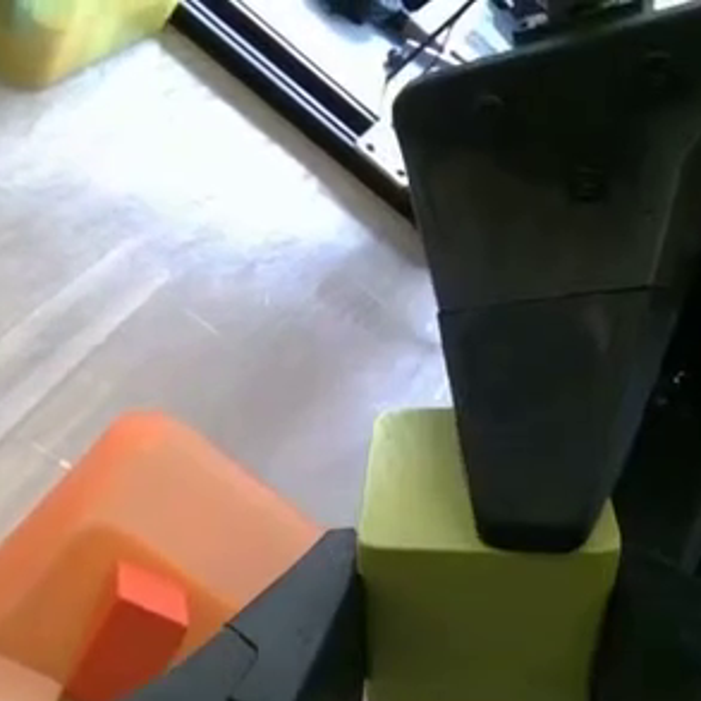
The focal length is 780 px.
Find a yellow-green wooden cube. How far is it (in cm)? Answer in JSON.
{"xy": [482, 570], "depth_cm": 9.0}
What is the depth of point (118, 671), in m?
0.289
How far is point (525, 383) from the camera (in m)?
0.095
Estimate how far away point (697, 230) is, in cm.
11.0
